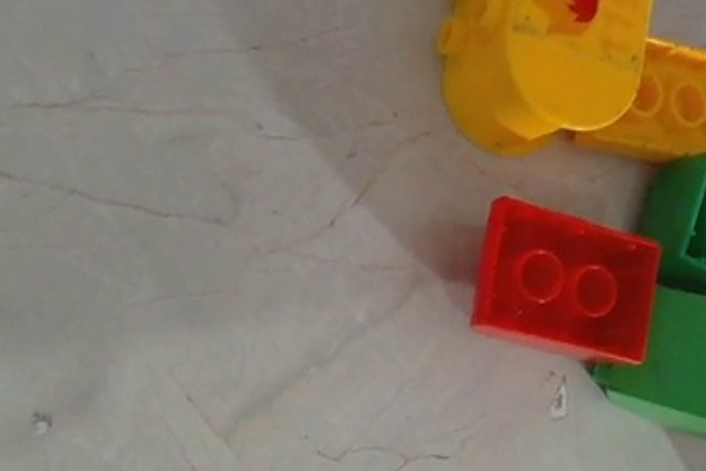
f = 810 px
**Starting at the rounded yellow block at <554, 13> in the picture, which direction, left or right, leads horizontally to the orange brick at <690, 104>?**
right

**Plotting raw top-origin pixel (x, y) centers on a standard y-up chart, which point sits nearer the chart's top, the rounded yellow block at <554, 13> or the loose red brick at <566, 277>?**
the loose red brick

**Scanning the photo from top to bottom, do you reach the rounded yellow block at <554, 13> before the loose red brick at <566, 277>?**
yes

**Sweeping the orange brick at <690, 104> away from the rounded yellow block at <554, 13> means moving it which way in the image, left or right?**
right

